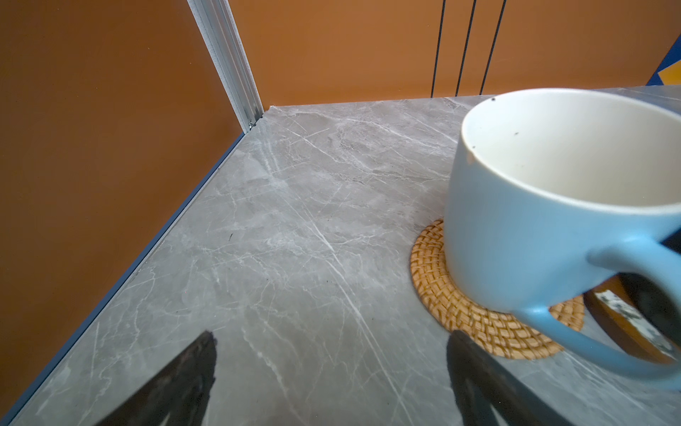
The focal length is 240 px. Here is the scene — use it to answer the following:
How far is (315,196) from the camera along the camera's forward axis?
266 mm

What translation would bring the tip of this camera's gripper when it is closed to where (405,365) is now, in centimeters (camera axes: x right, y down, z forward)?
(4.7, 4.0, 5.4)

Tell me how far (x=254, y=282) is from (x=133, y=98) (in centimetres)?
26.1

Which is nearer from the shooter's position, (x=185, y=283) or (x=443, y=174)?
(x=185, y=283)

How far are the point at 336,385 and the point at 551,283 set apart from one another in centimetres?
12.5

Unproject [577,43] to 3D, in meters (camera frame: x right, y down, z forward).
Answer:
(0.329, -0.206, 0.318)

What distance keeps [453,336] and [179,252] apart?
9.88 inches

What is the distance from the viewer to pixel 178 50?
33.8cm

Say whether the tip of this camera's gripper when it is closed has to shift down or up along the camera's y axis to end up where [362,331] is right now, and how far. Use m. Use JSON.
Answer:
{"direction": "down", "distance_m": 0.029}

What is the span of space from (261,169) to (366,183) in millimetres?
144

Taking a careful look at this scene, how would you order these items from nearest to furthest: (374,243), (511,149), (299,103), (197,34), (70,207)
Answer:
(511,149), (374,243), (70,207), (197,34), (299,103)

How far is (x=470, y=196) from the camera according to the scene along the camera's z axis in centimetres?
10.8

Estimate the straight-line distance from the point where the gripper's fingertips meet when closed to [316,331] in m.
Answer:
0.08

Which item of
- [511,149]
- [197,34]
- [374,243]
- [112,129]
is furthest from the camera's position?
[197,34]

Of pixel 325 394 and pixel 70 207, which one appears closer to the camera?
pixel 325 394

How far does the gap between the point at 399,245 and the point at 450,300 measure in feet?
0.19

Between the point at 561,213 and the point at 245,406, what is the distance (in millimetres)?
185

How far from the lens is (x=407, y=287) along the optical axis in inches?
7.12

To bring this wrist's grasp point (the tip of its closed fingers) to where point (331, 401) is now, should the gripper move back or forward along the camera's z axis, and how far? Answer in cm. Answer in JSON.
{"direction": "forward", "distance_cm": 4.8}

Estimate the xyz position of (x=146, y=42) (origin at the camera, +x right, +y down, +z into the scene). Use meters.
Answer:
(-0.231, -0.194, 0.297)

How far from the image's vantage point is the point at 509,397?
63 mm

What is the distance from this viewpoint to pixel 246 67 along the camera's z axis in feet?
1.41

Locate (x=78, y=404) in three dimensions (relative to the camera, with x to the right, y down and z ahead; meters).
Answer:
(-0.174, 0.126, 0.163)

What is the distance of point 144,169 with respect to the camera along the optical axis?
11.75 inches

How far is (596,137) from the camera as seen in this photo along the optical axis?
118 mm

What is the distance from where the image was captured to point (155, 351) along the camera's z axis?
179 millimetres

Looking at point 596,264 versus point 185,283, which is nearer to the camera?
point 596,264
